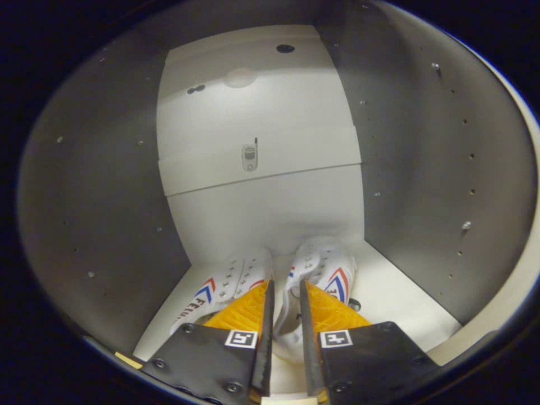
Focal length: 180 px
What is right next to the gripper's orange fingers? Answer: A pair of white shoes
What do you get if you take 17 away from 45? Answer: Taking 17 away from 45 leaves 28.
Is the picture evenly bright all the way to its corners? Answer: No, the corners are black around the rounded fisheye view.
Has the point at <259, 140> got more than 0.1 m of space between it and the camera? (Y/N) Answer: Y
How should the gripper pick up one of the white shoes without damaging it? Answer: Grip it gently but firmly by an edge of the upper, and lift slowly so it doesn't get crushed or slip.
